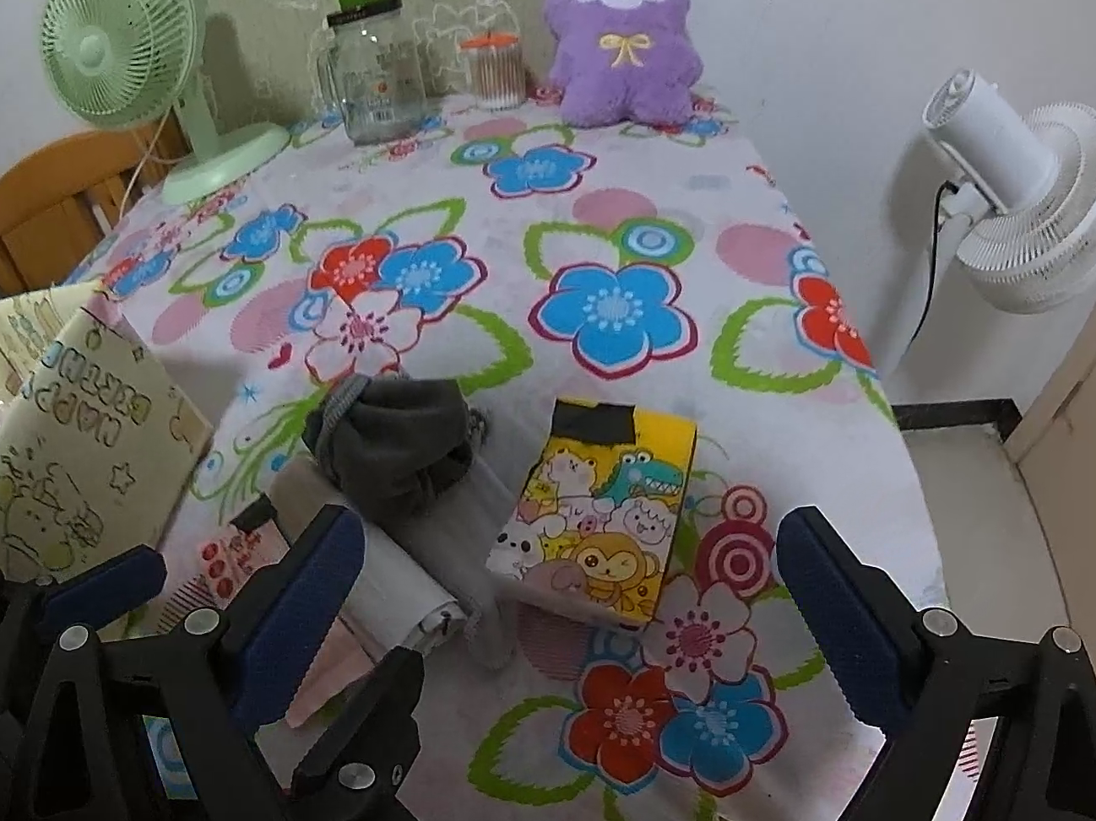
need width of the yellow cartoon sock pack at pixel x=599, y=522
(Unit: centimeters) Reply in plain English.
The physical width of the yellow cartoon sock pack at pixel x=599, y=522 comes out to 4.9 centimeters.
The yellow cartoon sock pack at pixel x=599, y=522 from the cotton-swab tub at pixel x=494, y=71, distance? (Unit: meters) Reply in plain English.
The vector from the yellow cartoon sock pack at pixel x=599, y=522 to the cotton-swab tub at pixel x=494, y=71 has a length of 0.460 meters.
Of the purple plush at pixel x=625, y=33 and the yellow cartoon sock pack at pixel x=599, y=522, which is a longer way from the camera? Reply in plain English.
Of the purple plush at pixel x=625, y=33 and the yellow cartoon sock pack at pixel x=599, y=522, the more distant from the viewpoint is the purple plush.
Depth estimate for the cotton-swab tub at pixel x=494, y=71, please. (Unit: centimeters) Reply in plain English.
The z-distance from the camera to the cotton-swab tub at pixel x=494, y=71 is 45.2 centimeters.
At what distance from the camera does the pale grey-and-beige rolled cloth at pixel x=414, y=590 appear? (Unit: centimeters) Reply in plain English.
The camera is separated from the pale grey-and-beige rolled cloth at pixel x=414, y=590 by 14.7 centimeters.
